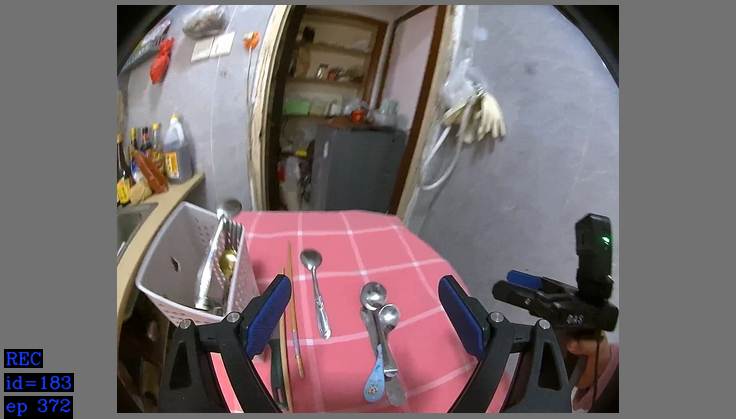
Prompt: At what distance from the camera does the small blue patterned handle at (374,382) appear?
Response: roughly 6.6 inches

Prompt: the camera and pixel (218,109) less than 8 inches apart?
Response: nope

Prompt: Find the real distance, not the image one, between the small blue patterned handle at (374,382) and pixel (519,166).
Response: roughly 28.0 inches

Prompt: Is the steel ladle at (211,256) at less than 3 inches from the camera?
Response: nope

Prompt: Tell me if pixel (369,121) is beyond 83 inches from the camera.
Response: nope

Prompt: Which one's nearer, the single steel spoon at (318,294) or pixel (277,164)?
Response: the single steel spoon at (318,294)

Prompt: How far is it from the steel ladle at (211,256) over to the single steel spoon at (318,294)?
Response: roughly 6.6 inches

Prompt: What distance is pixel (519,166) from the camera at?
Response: roughly 18.9 inches

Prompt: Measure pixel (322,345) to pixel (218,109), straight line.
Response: roughly 29.6 inches

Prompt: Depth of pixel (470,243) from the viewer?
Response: roughly 28.3 inches

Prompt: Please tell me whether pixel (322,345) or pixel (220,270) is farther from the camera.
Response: pixel (322,345)

